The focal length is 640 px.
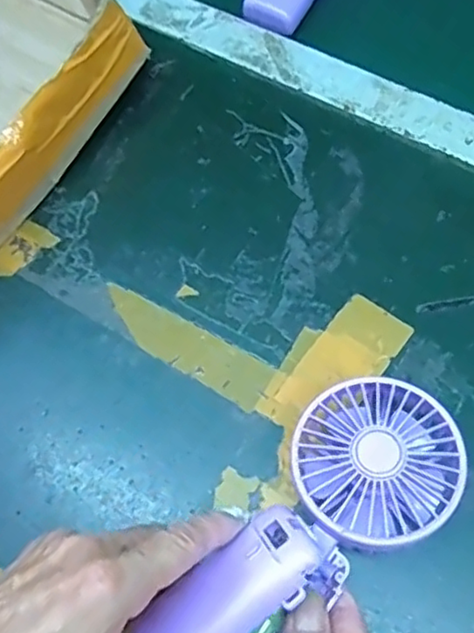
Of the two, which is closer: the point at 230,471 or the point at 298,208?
the point at 230,471

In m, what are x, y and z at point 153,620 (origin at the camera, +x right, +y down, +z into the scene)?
(-0.037, 0.135, 0.289)

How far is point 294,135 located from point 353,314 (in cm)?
14.8

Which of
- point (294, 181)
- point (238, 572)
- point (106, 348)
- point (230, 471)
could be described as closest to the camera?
point (238, 572)

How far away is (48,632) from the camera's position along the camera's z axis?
240 mm

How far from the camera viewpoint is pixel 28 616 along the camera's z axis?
0.244 meters

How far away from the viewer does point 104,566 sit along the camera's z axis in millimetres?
250

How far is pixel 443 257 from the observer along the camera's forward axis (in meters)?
0.418

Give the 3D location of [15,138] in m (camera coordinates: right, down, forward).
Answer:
(-0.133, -0.107, 0.395)

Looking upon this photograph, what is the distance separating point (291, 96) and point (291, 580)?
13.46 inches

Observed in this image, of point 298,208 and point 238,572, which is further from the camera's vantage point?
point 298,208

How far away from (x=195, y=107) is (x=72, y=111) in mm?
98

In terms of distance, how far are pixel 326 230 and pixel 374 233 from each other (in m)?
0.033

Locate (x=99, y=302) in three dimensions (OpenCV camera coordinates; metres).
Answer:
(-0.088, -0.009, 0.418)

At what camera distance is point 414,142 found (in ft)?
1.493

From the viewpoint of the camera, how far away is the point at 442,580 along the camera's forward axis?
33.8 centimetres

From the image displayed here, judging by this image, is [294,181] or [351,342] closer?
[351,342]

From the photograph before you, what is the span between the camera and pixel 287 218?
436 mm

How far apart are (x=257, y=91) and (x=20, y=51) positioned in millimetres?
184

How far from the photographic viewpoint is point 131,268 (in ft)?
1.399

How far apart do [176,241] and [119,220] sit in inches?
1.69

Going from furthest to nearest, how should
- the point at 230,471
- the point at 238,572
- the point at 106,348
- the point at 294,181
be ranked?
the point at 294,181 → the point at 106,348 → the point at 230,471 → the point at 238,572

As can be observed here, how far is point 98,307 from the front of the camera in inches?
16.42
